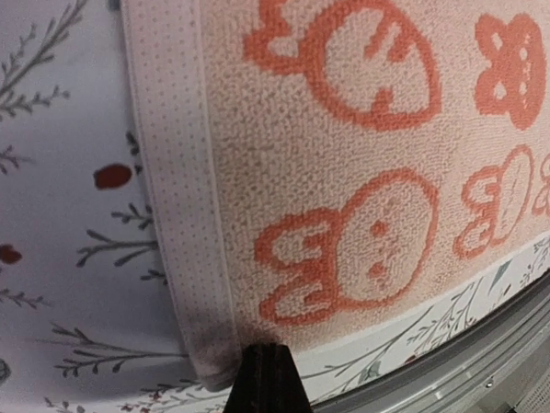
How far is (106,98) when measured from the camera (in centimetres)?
5.6

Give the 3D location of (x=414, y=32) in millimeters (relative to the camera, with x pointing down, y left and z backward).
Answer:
(-49, -40, -74)

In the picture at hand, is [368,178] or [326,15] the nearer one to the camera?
[326,15]

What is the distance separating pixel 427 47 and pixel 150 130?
0.260 feet

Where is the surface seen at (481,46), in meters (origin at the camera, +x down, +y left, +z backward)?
(-0.056, -0.073, -0.084)

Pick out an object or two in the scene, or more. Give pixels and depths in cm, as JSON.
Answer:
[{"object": "orange towel", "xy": [343, 166], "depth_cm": 8.0}]

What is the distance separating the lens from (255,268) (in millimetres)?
82

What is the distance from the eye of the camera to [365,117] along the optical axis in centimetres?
7.8

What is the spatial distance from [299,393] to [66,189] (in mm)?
72

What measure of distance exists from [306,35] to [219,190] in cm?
4.2

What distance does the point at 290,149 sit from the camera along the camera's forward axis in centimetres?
7.4

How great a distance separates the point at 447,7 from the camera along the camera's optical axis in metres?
0.07

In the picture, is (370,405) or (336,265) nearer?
(336,265)

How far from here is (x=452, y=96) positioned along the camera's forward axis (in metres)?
0.09

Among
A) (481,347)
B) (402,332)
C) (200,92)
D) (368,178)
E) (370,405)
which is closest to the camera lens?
(200,92)

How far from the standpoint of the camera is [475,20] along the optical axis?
0.08 metres

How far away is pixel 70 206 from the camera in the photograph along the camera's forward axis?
6.1 centimetres

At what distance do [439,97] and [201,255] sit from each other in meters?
0.08
